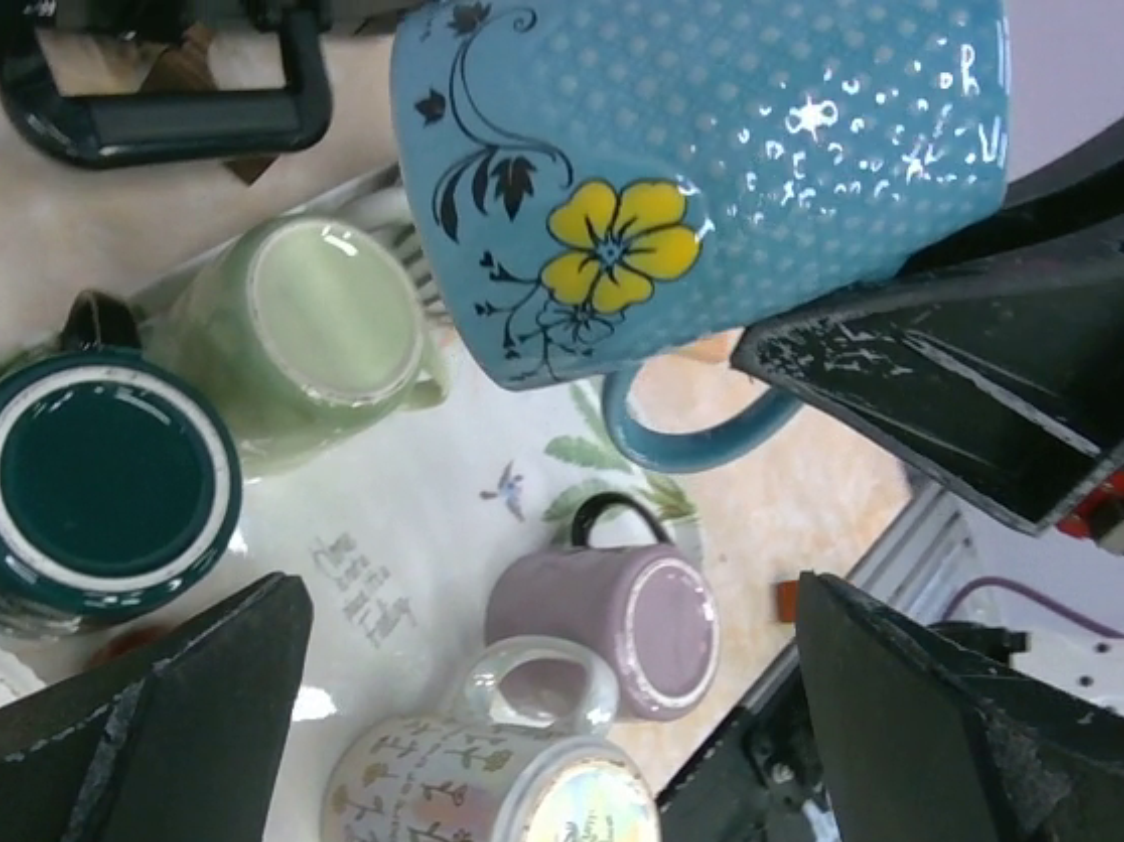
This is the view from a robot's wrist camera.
Q: With focus locked on the dark teal mug @ <79, 494>, does the blue mug @ <691, 162> sit behind the focus or in front of the focus?
A: In front of the focus
Q: Seen from the reverse side of a transparent slide of this photo, which side of the blue mug @ <691, 162> is the dark teal mug @ <79, 494> on: right or left?
A: Right
Q: With y measured upward from the image's bottom edge, which of the blue mug @ <691, 162> or the dark teal mug @ <79, 494> comes first when sorting by y descending?
A: The blue mug
Q: Rebuilding this photo as paper cutout layers, should the dark teal mug @ <79, 494> be placed in front of the blue mug @ <691, 162>?
A: No
Q: In the image, which direction should the dark teal mug @ <79, 494> be nudged to increase its distance from the yellow flower @ <631, 242>, right or left?
A: Left
